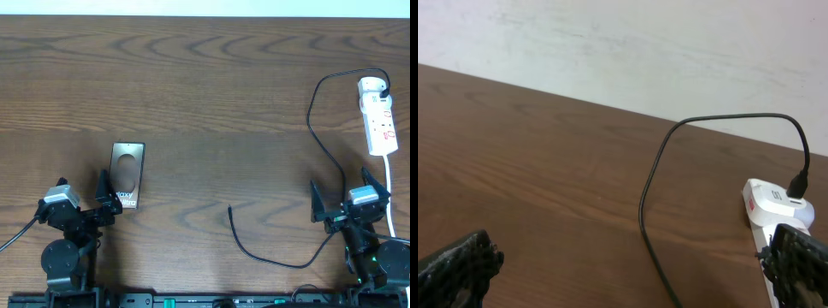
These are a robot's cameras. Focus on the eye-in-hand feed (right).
How much farther the point at (x=587, y=258) is than the point at (x=475, y=253) from the camera: 0.200 metres.
As the crow flies, the point at (x=648, y=162) to the socket located at (x=773, y=203) is 0.186 metres.
As the crow flies, the point at (x=475, y=253) to the point at (x=600, y=271) is 0.209 metres.
The Euclidean distance from the point at (x=580, y=89) to the point at (x=637, y=99) measures 0.129 metres.
The depth of the socket located at (x=773, y=203) is 0.320 metres.
The distance between the camera and the point at (x=648, y=162) comes out to 0.443 metres.
The z-distance from the camera to the point at (x=637, y=99) is 0.598 metres.
Comparing the point at (x=776, y=241) with the point at (x=600, y=271), the nearer to the camera is the point at (x=776, y=241).
